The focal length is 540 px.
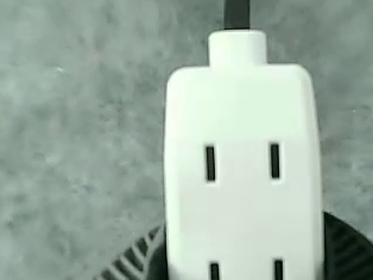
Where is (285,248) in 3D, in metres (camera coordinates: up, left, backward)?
(-0.022, -0.020, -0.106)

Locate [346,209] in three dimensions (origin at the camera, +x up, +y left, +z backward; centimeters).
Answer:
(-2.2, -5.1, -16.8)

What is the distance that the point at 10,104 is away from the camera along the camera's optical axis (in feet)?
0.561

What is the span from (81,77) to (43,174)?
32 millimetres

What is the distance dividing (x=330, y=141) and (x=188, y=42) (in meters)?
0.053

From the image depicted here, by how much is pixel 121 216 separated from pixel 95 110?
34 mm

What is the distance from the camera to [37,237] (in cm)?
17.4

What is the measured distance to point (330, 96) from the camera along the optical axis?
0.528 feet

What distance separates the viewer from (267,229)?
10.6cm

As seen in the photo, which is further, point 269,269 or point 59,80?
point 59,80

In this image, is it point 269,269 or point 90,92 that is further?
point 90,92

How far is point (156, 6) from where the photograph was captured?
160 millimetres

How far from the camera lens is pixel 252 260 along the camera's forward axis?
0.107 m

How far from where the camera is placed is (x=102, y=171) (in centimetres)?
17.0

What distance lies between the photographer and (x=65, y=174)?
171 millimetres
